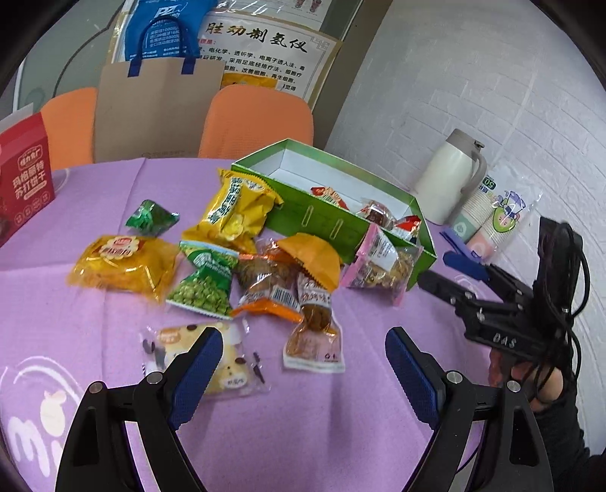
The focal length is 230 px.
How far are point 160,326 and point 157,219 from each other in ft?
0.384

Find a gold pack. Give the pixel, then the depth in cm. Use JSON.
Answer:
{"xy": [121, 265], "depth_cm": 14.4}

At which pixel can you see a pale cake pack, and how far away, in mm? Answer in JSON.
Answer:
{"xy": [227, 363], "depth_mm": 153}

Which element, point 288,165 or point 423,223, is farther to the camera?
point 288,165

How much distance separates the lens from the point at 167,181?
11.98 inches

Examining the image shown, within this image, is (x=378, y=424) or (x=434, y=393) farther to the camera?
(x=378, y=424)

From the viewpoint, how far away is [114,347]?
0.132m

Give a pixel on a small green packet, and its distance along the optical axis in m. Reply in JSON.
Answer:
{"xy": [152, 218], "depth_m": 0.203}

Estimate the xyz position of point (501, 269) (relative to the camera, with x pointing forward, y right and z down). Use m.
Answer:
(0.197, 0.226, 0.004)

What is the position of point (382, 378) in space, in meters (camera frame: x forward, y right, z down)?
(0.197, 0.075, 0.108)

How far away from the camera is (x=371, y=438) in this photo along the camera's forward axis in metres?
0.151

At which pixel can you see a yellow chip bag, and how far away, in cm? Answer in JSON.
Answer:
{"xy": [235, 212], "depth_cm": 23.2}

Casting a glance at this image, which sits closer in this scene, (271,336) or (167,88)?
(271,336)

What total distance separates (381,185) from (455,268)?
246 millimetres

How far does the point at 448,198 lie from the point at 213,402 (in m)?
0.619

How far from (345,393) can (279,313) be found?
0.297 feet

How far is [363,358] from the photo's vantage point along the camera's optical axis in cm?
20.8

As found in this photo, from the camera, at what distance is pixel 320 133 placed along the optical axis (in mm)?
1033

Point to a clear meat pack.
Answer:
[314,337]

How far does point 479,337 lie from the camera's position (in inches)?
4.65

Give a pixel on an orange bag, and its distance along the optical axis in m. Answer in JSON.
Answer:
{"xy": [314, 257], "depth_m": 0.217}

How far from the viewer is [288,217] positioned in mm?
280

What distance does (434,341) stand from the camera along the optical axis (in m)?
0.252
